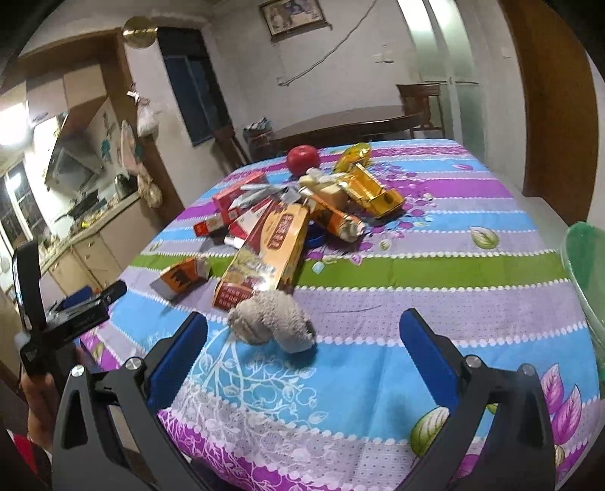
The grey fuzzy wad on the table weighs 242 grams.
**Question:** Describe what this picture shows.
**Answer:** A gripper reaches toward a table with a colourful striped cloth, holding a pile of packets and wrappers, a grey fuzzy wad and a round red item, with a kitchen area and a dark wooden table in the background.

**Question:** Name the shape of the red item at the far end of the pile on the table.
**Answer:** It is round, like a ball.

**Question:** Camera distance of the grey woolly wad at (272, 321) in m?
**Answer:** 0.156

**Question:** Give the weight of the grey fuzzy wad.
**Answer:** 242 grams

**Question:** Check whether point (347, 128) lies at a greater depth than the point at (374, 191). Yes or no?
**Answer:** yes

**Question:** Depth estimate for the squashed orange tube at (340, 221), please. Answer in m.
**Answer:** 0.260

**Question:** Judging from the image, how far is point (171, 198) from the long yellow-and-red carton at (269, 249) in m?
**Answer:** 1.483

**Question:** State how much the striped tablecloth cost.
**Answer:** The photo can't show what the tablecloth cost.

